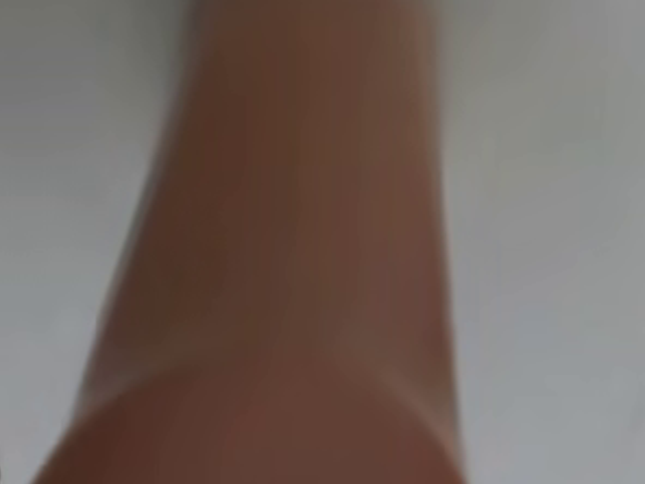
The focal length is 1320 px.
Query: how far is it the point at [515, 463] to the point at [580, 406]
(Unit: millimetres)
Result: 13 millimeters.
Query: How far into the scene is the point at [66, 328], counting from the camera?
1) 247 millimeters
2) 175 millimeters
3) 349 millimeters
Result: 2
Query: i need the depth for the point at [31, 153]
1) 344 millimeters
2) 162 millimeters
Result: 2
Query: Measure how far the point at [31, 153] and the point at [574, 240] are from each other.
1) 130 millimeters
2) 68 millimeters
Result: 2
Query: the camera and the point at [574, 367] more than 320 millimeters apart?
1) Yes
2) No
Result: 2
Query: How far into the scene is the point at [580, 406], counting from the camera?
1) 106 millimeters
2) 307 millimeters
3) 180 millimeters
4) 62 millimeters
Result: 3
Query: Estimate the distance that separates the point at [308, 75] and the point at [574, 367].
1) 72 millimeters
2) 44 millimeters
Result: 1
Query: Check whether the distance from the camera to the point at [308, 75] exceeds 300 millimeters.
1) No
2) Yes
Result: 1
